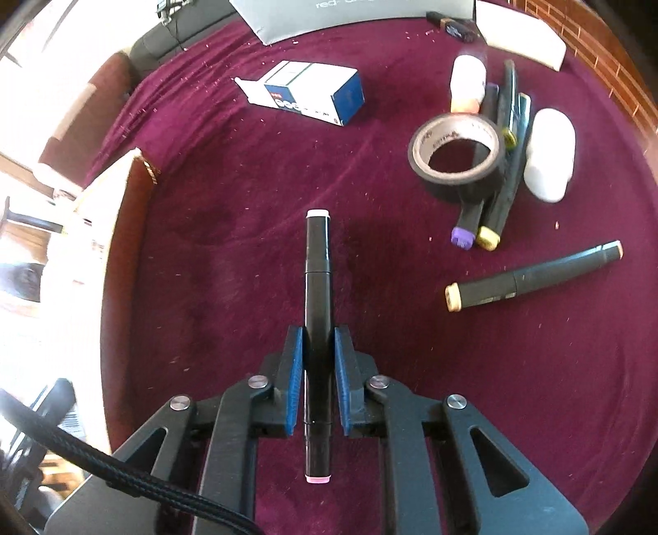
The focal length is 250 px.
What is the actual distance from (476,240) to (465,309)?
3.7cm

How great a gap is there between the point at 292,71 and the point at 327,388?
0.222 m

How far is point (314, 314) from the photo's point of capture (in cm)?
11.7

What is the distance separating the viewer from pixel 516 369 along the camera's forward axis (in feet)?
0.330

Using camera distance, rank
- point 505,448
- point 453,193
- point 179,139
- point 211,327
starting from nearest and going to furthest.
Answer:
point 505,448, point 453,193, point 211,327, point 179,139

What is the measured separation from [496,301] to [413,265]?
0.170 ft

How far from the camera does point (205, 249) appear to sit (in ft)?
0.567

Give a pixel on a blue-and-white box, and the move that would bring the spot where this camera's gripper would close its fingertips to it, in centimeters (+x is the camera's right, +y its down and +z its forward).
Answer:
[313, 93], offset (-0.6, -16.0, 1.3)

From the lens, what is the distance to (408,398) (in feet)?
0.230

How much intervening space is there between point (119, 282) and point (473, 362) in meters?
0.278

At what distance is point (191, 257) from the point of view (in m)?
0.176

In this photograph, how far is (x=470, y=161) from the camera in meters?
0.130

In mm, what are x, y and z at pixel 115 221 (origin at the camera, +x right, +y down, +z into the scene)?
(-190, -49, 176)

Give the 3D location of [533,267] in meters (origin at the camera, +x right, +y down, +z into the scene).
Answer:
(0.111, -0.003, 0.098)

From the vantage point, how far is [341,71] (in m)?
0.143

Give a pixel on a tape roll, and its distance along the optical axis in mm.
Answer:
(457, 161), 133 mm

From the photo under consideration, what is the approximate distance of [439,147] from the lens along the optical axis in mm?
138

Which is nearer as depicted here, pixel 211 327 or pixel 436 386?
pixel 436 386

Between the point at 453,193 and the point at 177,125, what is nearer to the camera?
the point at 453,193

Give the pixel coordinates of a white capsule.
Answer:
(549,157)

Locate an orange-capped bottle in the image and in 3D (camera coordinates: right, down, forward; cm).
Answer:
[467,82], at (10.2, -13.3, 11.7)
